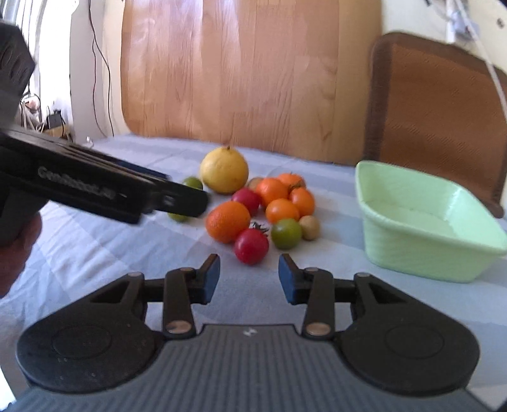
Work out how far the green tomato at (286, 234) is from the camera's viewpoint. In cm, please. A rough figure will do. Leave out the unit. 20
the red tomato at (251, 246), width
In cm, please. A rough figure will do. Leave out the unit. 3
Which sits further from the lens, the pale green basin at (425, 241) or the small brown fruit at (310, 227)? small brown fruit
